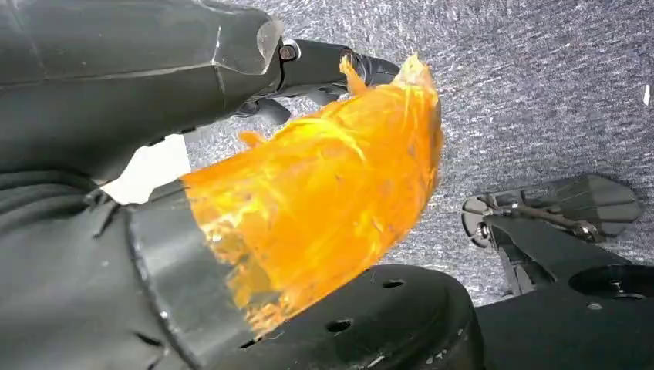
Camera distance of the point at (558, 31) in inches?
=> 18 inches
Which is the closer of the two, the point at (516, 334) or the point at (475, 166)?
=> The point at (516, 334)
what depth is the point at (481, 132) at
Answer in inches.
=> 22 inches
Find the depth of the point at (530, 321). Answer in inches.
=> 6 inches
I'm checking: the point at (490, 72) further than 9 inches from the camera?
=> Yes
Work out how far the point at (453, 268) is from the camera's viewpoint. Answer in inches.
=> 25 inches
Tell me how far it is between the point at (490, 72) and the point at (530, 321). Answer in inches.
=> 18 inches
